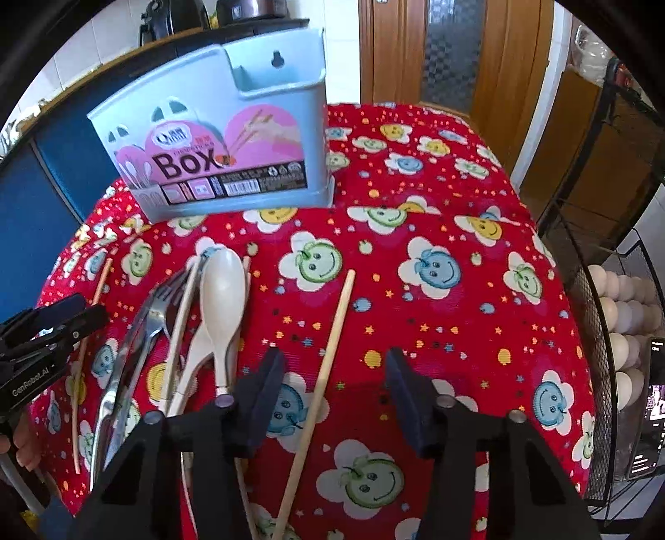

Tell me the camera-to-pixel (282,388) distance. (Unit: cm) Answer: 12.0
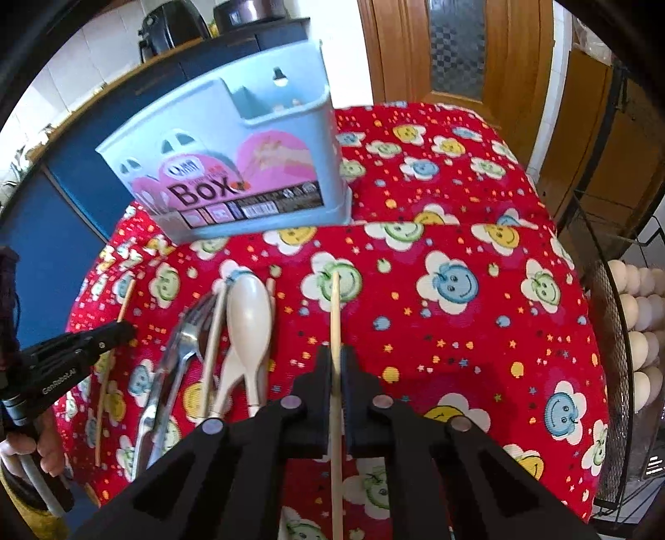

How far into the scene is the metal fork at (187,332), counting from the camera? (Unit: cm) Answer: 15.2
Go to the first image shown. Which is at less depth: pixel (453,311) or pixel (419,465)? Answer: pixel (419,465)
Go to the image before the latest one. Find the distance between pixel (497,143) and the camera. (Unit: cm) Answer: 92.3
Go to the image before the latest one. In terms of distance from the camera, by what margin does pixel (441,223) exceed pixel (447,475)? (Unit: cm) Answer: 11.1
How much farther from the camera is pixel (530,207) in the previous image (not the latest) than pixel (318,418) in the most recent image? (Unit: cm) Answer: 75.9
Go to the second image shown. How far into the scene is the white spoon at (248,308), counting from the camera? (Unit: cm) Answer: 14.8
